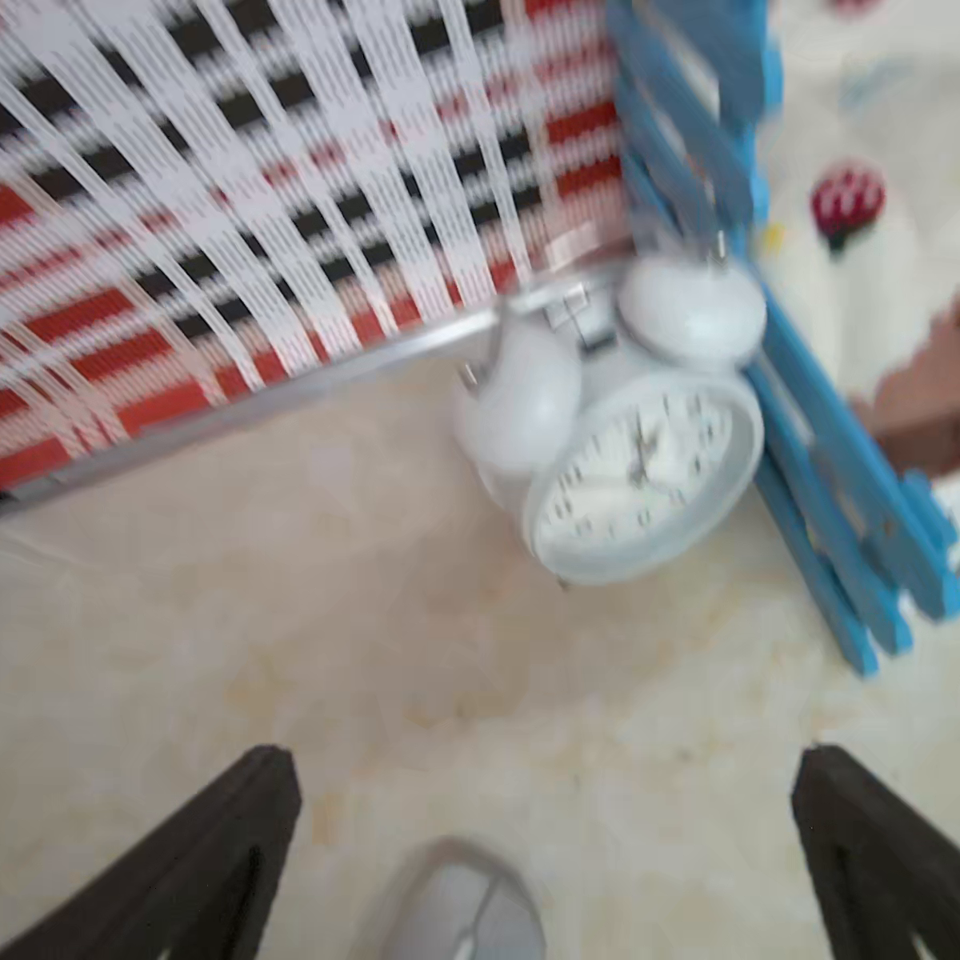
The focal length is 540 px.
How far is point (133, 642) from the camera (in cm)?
30.6
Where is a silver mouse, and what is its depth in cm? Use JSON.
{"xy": [463, 901], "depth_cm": 21.4}
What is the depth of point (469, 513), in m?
0.301
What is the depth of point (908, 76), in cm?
24.6
